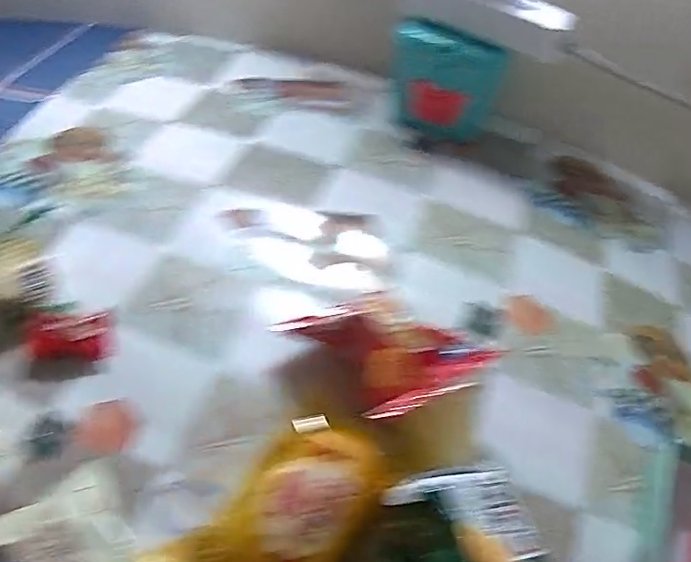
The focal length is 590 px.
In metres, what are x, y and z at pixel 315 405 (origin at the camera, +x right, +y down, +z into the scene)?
(-0.015, 0.061, 0.283)

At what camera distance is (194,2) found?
50.8 centimetres

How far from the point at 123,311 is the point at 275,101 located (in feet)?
0.78

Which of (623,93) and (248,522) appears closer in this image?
(248,522)

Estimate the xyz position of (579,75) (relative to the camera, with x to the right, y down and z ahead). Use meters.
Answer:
(0.199, -0.181, 0.452)

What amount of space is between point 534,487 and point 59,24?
62.4cm

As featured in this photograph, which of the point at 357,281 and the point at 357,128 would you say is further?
the point at 357,128

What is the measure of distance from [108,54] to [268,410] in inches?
15.74

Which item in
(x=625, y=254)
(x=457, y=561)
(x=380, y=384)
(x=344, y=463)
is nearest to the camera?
(x=457, y=561)

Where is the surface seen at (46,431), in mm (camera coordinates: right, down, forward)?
(-144, 69, 249)

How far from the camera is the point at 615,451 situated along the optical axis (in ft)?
0.96

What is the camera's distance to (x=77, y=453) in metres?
0.24

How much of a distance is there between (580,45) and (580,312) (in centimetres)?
23.1

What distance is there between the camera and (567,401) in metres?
0.31

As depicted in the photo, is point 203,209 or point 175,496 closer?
point 175,496

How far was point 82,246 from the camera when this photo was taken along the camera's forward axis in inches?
13.05

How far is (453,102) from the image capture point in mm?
432

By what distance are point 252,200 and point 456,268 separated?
5.34 inches

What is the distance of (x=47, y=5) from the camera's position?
540mm

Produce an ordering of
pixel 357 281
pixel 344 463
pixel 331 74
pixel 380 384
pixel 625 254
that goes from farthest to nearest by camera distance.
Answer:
pixel 331 74
pixel 625 254
pixel 357 281
pixel 380 384
pixel 344 463

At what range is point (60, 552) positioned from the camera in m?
0.20

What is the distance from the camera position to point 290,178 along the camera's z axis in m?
0.40

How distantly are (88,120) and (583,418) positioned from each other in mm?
406
